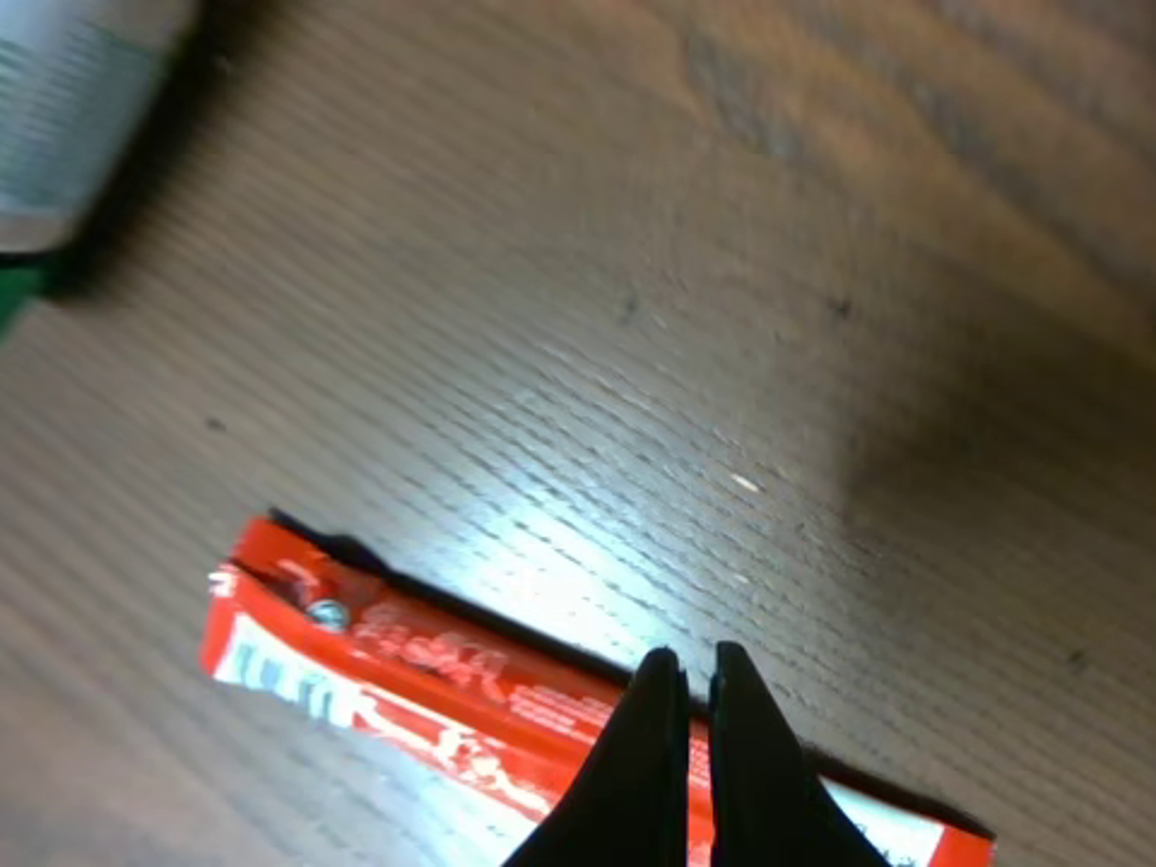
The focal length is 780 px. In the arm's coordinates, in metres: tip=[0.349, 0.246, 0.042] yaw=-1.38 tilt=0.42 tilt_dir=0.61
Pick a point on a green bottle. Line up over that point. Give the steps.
Green bottle: at (44, 71)
Where the gripper would land: (730, 606)
Error right in the picture ≈ -0.104 m
Error up in the picture ≈ 0.089 m
Picture right, in the arm's axes = (cos(yaw), sin(yaw)) = (cos(-1.38), sin(-1.38)) = (0.190, -0.982)
Picture up, in the arm's axes = (-sin(yaw), cos(yaw)) = (0.982, 0.190)
Move = error right * picture right + error up * picture up = -0.104 * (0.190, -0.982) + 0.089 * (0.982, 0.190) = (0.068, 0.119) m
Goal = tip + move = (0.349, 0.246) + (0.068, 0.119) = (0.417, 0.365) m
Length of the move = sqrt(0.068^2 + 0.119^2) = 0.137 m
Lined up before the move (within 0.02 m)? 0.137 >= 0.02, so no
